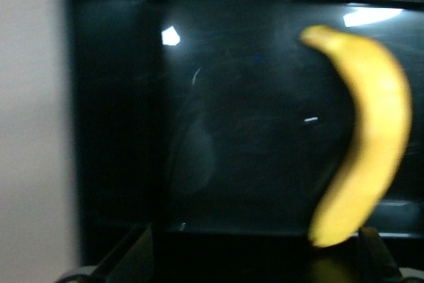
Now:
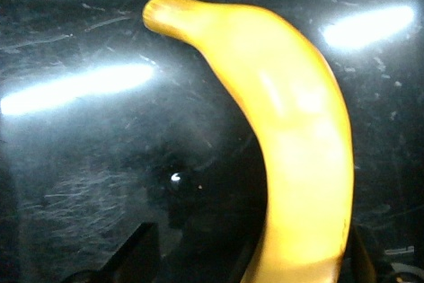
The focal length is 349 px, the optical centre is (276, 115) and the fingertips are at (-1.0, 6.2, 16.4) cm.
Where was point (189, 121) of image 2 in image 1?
[314, 88]
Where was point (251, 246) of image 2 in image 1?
[342, 154]
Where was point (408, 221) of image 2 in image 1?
out of view
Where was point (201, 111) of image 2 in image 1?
[321, 83]
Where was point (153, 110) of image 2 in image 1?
[294, 80]
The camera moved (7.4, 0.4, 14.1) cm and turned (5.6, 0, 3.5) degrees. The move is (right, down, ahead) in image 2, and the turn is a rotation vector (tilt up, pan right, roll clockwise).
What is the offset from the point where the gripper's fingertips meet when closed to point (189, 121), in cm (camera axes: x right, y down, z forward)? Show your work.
In image 1: (314, 88)
Lens distortion: small
Without the rotation = (314, 88) rotated by (-5.6, 0, -3.5) degrees = (313, 120)
Disparity in x = 313 - 189 = 124 px
Pixels from centre = 313 - 276 = 37 px
Depth = (focal length * move right - pixels from centre * move ahead) / disparity = (349 * 7.4 - 37 * 14.1) / 124 = (2582.6 - 521.7) / 124 = 2060.9 / 124 = 16.6 cm
Right of the camera = (x - centre x) * depth / focal length = (189 - 276) * 16.6 / 349 = -4.1 cm
Down from the camera = (y - centre y) * depth / focal length = (121 - 115) * 16.6 / 349 = 0.3 cm
Offset = (right, down, depth) - fingertips = (-4.1, 0.3, 16.6) - (-1.0, 6.2, 16.4) = (-3.1, -5.9, 0.2) cm
Would closing now pinch that exact spot? no
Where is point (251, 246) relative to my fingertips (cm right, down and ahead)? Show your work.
In image 1: (342, 154)
Lens distortion: small
Without the rotation = (342, 154) rotated by (-5.6, 0, -3.5) degrees = (346, 185)
Disparity in x = 346 - 251 = 95 px
Pixels from centre = 346 - 276 = 70 px
Depth = (focal length * move right - pixels from centre * move ahead) / disparity = (349 * 7.4 - 70 * 14.1) / 95 = (2582.6 - 987) / 95 = 1595.6 / 95 = 16.8 cm
Right of the camera = (x - centre x) * depth / focal length = (251 - 276) * 16.8 / 349 = -1.2 cm
Down from the camera = (y - centre y) * depth / focal length = (246 - 115) * 16.8 / 349 = 6.3 cm
Offset = (right, down, depth) - fingertips = (-1.2, 6.3, 16.8) - (-1.0, 6.2, 16.4) = (-0.2, 0.1, 0.4) cm
Would closing now pinch that exact spot? yes
